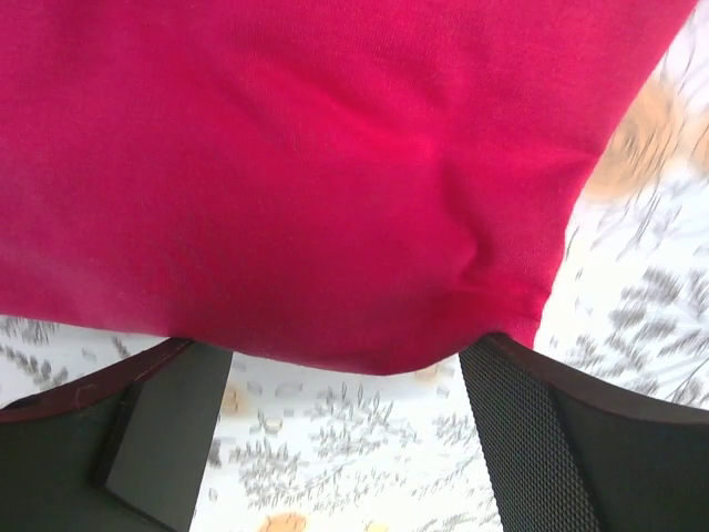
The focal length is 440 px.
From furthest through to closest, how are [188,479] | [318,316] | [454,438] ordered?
1. [454,438]
2. [318,316]
3. [188,479]

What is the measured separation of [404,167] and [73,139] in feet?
0.303

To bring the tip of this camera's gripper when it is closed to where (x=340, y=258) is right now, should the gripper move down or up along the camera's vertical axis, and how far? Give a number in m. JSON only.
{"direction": "up", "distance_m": 0.021}

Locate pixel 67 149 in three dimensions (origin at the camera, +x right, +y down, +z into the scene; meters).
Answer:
(-0.077, -0.033, 0.118)

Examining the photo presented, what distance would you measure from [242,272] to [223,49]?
0.204 ft

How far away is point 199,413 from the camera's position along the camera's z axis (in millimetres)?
118

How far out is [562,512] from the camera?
0.077 m

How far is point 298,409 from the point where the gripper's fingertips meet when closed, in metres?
0.047

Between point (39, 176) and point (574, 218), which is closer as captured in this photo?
point (39, 176)

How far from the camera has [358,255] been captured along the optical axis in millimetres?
134

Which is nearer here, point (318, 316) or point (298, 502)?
point (318, 316)

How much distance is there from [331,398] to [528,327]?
7.8cm

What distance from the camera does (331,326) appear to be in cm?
14.2

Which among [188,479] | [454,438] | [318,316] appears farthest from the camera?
[454,438]

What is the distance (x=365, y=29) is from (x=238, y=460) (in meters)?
0.166

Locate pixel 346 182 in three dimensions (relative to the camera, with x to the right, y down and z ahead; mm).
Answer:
(0, -26, 127)

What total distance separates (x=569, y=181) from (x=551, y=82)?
29 millimetres

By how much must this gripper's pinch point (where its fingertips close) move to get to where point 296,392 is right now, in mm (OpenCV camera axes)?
(-18, 30, 19)

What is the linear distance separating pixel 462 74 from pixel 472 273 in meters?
0.059

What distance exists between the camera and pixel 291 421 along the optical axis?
0.572 feet

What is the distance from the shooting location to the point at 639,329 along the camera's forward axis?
171mm

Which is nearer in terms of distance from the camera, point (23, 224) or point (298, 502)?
point (23, 224)

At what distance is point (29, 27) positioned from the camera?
107mm

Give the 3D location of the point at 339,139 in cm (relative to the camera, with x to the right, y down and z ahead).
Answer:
(-0.2, -3.7, 12.2)

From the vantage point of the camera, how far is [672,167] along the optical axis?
0.142 metres

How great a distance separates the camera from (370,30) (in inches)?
4.40

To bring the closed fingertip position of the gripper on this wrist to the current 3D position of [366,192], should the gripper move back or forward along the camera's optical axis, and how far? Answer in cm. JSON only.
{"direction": "back", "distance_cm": 2.1}
